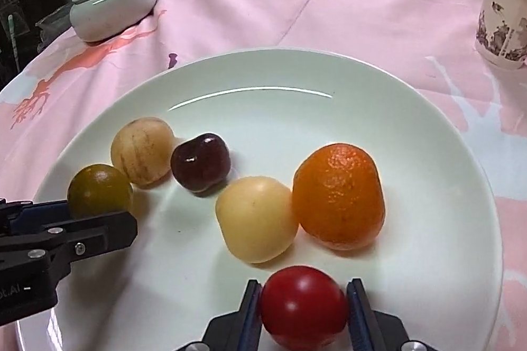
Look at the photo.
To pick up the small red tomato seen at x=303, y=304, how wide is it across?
Approximately 3.1 centimetres
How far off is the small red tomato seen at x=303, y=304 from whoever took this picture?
Approximately 10.1 centimetres
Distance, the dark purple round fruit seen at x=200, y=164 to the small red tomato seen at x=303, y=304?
Approximately 9.9 centimetres
